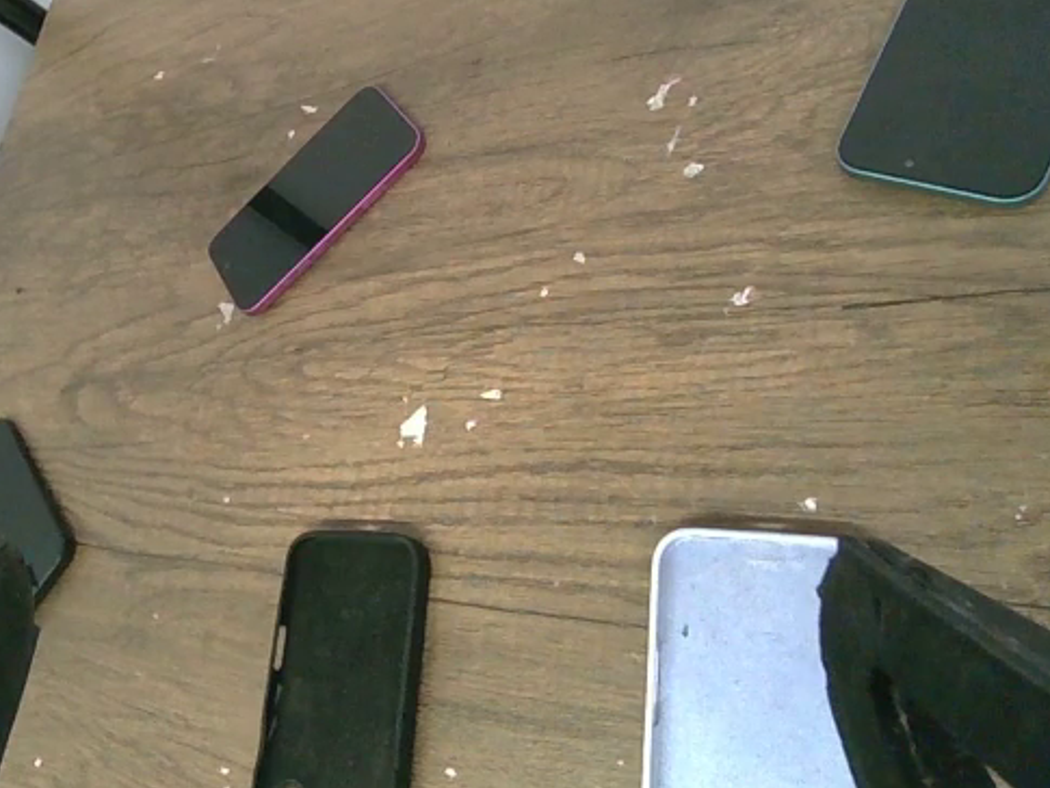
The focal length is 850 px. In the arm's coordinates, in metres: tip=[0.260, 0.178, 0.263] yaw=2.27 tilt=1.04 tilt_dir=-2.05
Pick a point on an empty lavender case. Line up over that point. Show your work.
Empty lavender case: pixel (741, 665)
Going straight down, the gripper lands at: (830, 686)
Gap right in the image ≈ -0.027 m
Gap up in the image ≈ 0.007 m
Image right, in the arm's axes = (cos(yaw), sin(yaw)) = (cos(2.27), sin(2.27)) = (-0.644, 0.765)
Image up, in the arm's axes = (-sin(yaw), cos(yaw)) = (-0.765, -0.644)
Move = gap right · image right + gap up · image up = -0.027 · (-0.644, 0.765) + 0.007 · (-0.765, -0.644) = (0.012, -0.025) m
New position = tip + move = (0.260, 0.178) + (0.012, -0.025) = (0.272, 0.153) m
Length of the move = √(0.012² + (-0.025)²) = 0.028 m
Lined up to begin with (within 0.02 m)? 0.028 ≥ 0.02, so no
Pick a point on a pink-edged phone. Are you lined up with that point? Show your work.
Pink-edged phone: pixel (315, 200)
Going straight down, the gripper lands at: (830, 686)
Gap right in the image ≈ -0.224 m
Gap up in the image ≈ 0.262 m
Image right, in the arm's axes = (cos(yaw), sin(yaw)) = (cos(2.27), sin(2.27)) = (-0.644, 0.765)
Image up, in the arm's axes = (-sin(yaw), cos(yaw)) = (-0.765, -0.644)
Move = gap right · image right + gap up · image up = -0.224 · (-0.644, 0.765) + 0.262 · (-0.765, -0.644) = (-0.056, -0.340) m
New position = tip + move = (0.260, 0.178) + (-0.056, -0.340) = (0.204, -0.162) m
Length of the move = √((-0.056)² + (-0.340)²) = 0.345 m
Lined up (within 0.02 m)? 0.345 ≥ 0.02, so no
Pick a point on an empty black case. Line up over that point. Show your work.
Empty black case: pixel (345, 665)
Going straight down, the gripper lands at: (830, 686)
Gap right in the image ≈ -0.198 m
Gap up in the image ≈ 0.011 m
Image right, in the arm's axes = (cos(yaw), sin(yaw)) = (cos(2.27), sin(2.27)) = (-0.644, 0.765)
Image up, in the arm's axes = (-sin(yaw), cos(yaw)) = (-0.765, -0.644)
Move = gap right · image right + gap up · image up = -0.198 · (-0.644, 0.765) + 0.011 · (-0.765, -0.644) = (0.119, -0.159) m
New position = tip + move = (0.260, 0.178) + (0.119, -0.159) = (0.379, 0.019) m
Length of the move = √(0.119² + (-0.159)²) = 0.199 m
Lined up to begin with (within 0.02 m)? 0.199 ≥ 0.02, so no
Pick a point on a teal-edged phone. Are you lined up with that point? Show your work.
Teal-edged phone: pixel (981, 40)
Going straight down, the gripper lands at: (830, 686)
Gap right in the image ≈ 0.103 m
Gap up in the image ≈ 0.223 m
Image right, in the arm's axes = (cos(yaw), sin(yaw)) = (cos(2.27), sin(2.27)) = (-0.644, 0.765)
Image up, in the arm's axes = (-sin(yaw), cos(yaw)) = (-0.765, -0.644)
Move = gap right · image right + gap up · image up = 0.103 · (-0.644, 0.765) + 0.223 · (-0.765, -0.644) = (-0.237, -0.065) m
New position = tip + move = (0.260, 0.178) + (-0.237, -0.065) = (0.023, 0.113) m
Length of the move = √((-0.237)² + (-0.065)²) = 0.246 m
Lined up (within 0.02 m)? 0.246 ≥ 0.02, so no
